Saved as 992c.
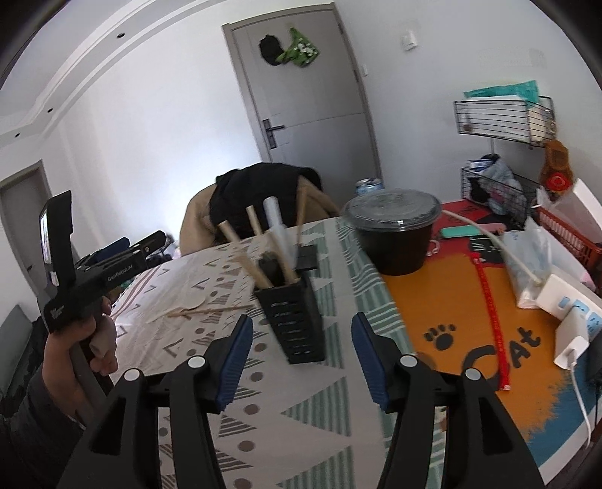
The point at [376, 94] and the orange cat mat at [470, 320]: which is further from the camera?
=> the point at [376, 94]
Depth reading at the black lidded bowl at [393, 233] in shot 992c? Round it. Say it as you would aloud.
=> thirty centimetres
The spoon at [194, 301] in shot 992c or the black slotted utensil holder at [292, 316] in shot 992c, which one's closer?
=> the black slotted utensil holder
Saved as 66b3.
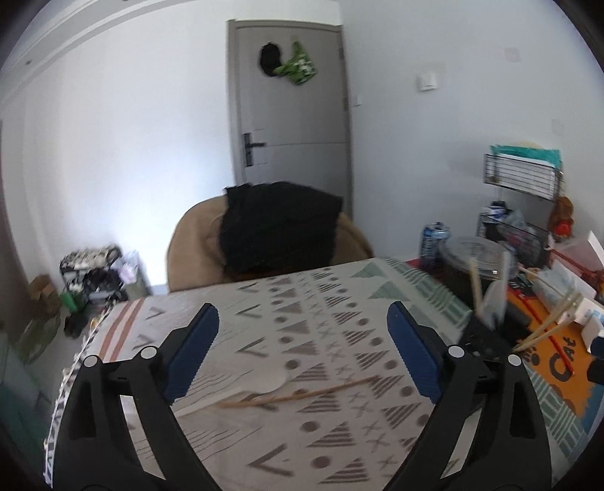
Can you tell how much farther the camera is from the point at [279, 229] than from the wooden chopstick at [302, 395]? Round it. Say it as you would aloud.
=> thirty centimetres
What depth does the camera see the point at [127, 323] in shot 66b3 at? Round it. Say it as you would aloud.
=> thirty-three centimetres
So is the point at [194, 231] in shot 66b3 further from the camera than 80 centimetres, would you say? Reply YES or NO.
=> NO
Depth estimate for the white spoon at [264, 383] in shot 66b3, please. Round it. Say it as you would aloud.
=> twenty-five centimetres
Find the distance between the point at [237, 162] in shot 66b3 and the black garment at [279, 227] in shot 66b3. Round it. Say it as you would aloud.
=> one hundred fourteen centimetres
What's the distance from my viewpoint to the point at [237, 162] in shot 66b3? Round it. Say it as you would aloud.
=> one hundred forty-eight centimetres
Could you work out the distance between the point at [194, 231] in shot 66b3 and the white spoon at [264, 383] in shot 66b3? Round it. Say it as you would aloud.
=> thirty-nine centimetres
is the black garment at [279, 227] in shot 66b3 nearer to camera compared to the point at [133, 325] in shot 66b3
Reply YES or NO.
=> NO
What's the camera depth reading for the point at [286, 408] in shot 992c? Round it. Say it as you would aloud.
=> twenty-one centimetres
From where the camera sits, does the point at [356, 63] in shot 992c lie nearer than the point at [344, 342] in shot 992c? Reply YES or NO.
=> NO
